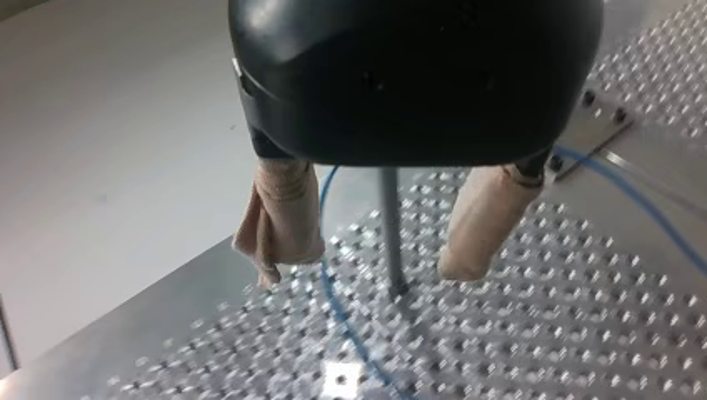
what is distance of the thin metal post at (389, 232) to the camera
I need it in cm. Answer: Roughly 29.2 cm.
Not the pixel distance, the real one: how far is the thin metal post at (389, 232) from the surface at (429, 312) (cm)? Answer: Just about 7.1 cm.
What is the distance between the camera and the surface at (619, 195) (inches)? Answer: It's about 14.7 in away.
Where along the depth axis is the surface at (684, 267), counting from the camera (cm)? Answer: It's about 33.3 cm away.
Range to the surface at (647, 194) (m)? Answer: Somewhere near 0.372 m.
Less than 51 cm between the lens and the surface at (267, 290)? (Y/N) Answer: Y.
